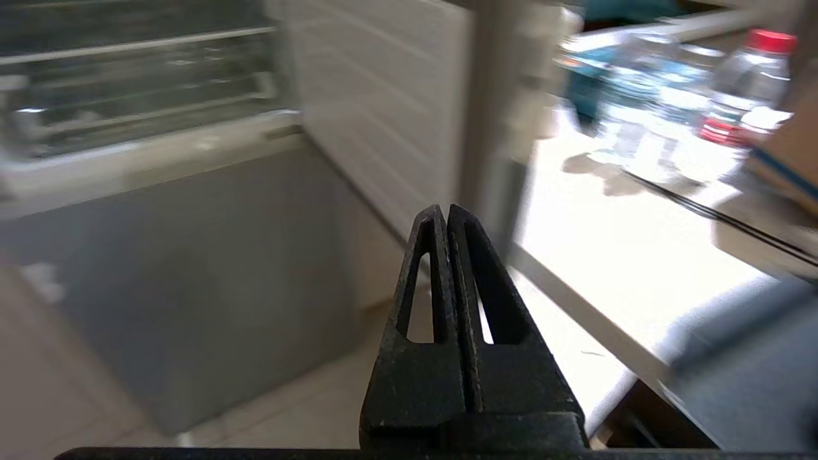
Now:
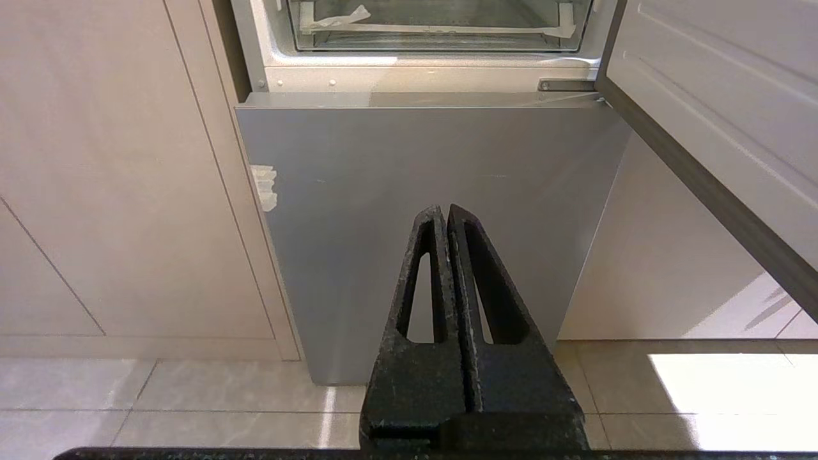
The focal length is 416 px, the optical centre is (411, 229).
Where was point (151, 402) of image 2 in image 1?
out of view
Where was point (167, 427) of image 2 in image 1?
out of view
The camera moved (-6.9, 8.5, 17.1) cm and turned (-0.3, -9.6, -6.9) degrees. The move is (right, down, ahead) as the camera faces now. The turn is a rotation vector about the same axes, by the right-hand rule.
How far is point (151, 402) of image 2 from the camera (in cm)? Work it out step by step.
Same point in image 1: out of view, so can't triangulate
Depth by eye ≈ 105.7 cm
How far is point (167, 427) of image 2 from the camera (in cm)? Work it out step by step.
Same point in image 1: out of view, so can't triangulate
Depth by eye ≈ 100.9 cm
